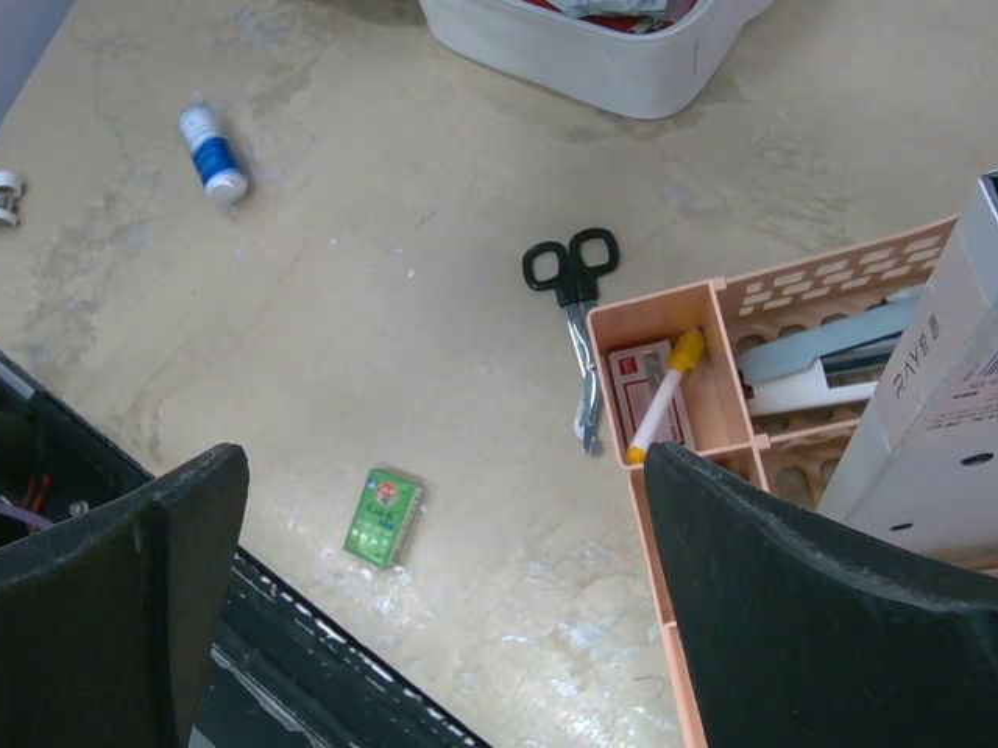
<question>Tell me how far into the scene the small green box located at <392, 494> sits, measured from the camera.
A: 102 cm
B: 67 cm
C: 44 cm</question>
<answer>C: 44 cm</answer>
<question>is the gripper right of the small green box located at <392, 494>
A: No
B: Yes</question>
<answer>B: Yes</answer>
